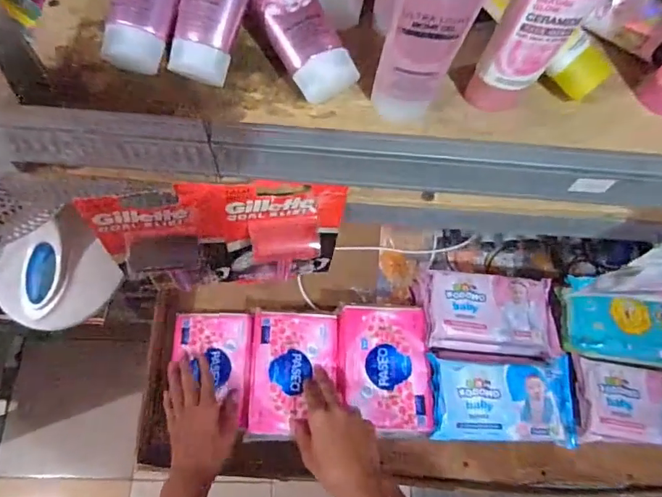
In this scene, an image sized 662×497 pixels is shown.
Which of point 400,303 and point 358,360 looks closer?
point 358,360

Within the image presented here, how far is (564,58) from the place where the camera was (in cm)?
35.7

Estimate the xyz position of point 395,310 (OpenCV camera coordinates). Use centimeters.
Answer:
(8.5, 8.4, 64.2)

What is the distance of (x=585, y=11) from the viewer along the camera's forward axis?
28.7 centimetres

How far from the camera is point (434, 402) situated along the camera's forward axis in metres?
0.59

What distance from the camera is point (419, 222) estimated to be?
0.77m

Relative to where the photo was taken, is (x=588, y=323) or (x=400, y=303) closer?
(x=588, y=323)

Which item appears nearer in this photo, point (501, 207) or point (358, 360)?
point (501, 207)

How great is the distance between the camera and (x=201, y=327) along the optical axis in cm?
66.6

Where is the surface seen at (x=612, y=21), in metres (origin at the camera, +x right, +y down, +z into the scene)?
(0.221, -0.179, 0.390)

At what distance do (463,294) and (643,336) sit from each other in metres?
0.22

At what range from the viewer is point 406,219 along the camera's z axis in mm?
769

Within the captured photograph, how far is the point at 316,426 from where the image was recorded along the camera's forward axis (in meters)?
0.53

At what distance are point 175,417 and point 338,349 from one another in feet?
0.75

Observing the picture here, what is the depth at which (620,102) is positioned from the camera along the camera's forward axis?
1.244 feet

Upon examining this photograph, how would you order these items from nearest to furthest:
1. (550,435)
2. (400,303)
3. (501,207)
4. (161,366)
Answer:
(501,207)
(550,435)
(161,366)
(400,303)

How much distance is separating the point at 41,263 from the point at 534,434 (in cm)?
81.3

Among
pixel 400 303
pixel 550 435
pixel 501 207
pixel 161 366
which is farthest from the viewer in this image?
pixel 400 303

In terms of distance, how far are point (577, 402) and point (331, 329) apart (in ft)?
1.06

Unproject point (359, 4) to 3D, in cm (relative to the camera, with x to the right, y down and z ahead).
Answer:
(2.1, -18.6, 36.4)

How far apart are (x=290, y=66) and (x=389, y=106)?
7.7cm

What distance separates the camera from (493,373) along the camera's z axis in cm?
60.4
